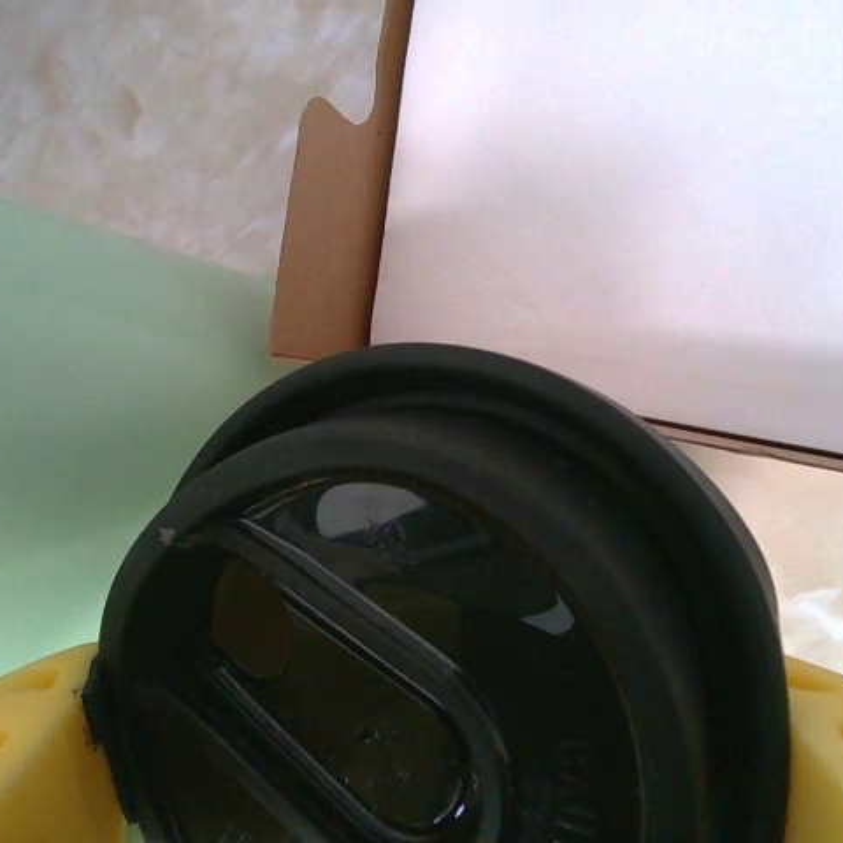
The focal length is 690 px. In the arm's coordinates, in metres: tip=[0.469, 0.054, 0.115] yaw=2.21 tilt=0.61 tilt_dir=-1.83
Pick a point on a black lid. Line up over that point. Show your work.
Black lid: at (438, 601)
Where the gripper would land: (424, 690)
Gap right in the image ≈ 0.009 m
Gap up in the image ≈ 0.017 m
Image right, in the arm's axes = (cos(yaw), sin(yaw)) = (cos(2.21), sin(2.21)) = (-0.597, 0.803)
Image up, in the arm's axes = (-sin(yaw), cos(yaw)) = (-0.803, -0.597)
Move = gap right × image right + gap up × image up = 0.009 × (-0.597, 0.803) + 0.017 × (-0.803, -0.597) = (-0.019, -0.003) m
Goal = tip + move = (0.469, 0.054) + (-0.019, -0.003) = (0.450, 0.051) m
Distance to move = √((-0.019)² + (-0.003)²) = 0.019 m
Lined up before the move (within 0.02 m)? 0.019 < 0.02, so yes
